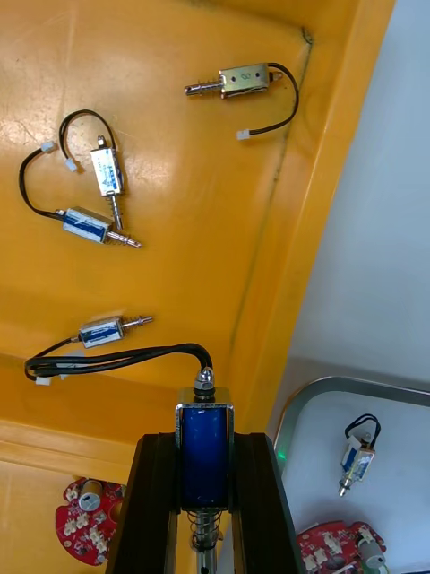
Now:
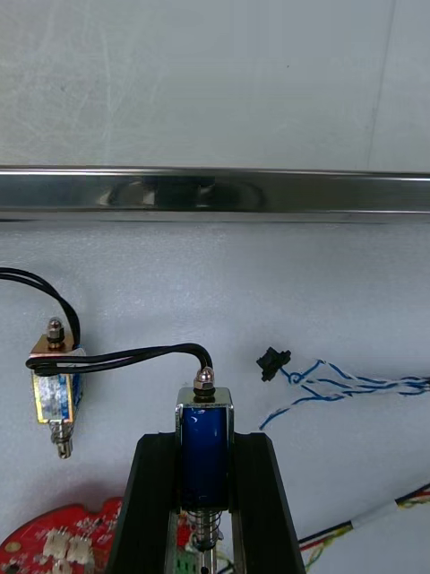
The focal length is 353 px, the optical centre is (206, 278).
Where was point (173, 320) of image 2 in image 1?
[407, 439]
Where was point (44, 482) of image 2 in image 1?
[315, 506]
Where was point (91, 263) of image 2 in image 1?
[381, 408]
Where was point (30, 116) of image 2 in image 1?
[379, 347]
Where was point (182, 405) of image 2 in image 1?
moved
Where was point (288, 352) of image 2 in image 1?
out of view
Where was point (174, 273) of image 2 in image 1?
[415, 419]
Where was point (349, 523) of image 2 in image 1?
out of view
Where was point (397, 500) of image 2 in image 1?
out of view
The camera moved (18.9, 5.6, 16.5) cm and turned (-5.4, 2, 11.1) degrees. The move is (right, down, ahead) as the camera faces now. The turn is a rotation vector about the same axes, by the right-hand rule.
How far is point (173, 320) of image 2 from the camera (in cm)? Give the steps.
Same point in image 1: (407, 439)
Lens distortion: small
Without the rotation = (407, 439) rotated by (5.4, -2, -11.1) degrees = (408, 360)
Shift in x = 408 - 173 = 235 px
Pixels from centre = 408 - 206 = 202 px
Depth = (focal length · move right - pixels from centre · move ahead) / shift = (353 · 18.9 - 202 · 16.5) / 235 = (6671.7 - 3333) / 235 = 3338.7 / 235 = 14.2 cm
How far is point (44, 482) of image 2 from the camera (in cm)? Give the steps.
Same point in image 1: (315, 506)
Lens distortion: small
Without the rotation = (315, 506) rotated by (5.4, -2, -11.1) degrees = (333, 437)
Shift in x = 333 - 44 = 289 px
Pixels from centre = 333 - 206 = 127 px
Depth = (focal length · move right - pixels from centre · move ahead) / shift = (353 · 18.9 - 127 · 16.5) / 289 = (6671.7 - 2095.5) / 289 = 4576.2 / 289 = 15.8 cm
